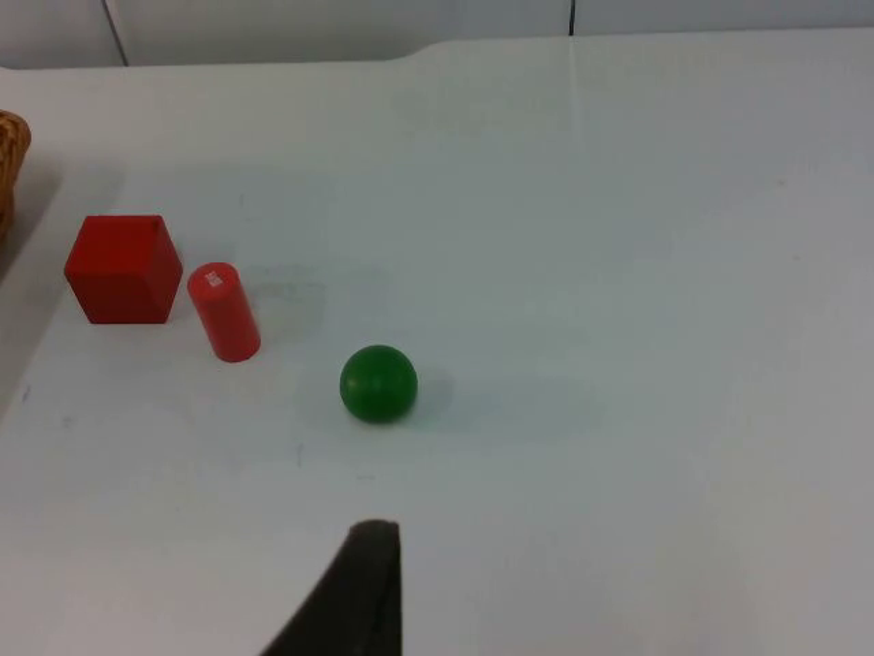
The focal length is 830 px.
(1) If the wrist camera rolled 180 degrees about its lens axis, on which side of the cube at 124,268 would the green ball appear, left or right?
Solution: Left.
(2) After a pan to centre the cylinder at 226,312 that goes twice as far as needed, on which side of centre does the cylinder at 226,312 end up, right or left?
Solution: Right.
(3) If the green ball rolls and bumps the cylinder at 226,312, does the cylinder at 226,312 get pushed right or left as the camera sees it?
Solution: Left.
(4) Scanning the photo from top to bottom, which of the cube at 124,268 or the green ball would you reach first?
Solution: The cube.
